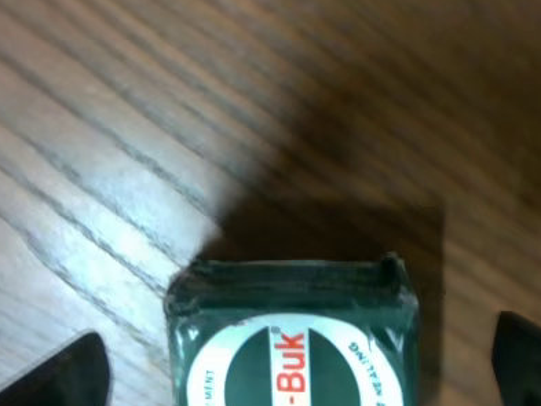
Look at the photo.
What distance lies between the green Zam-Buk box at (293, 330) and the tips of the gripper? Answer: 0.013 m
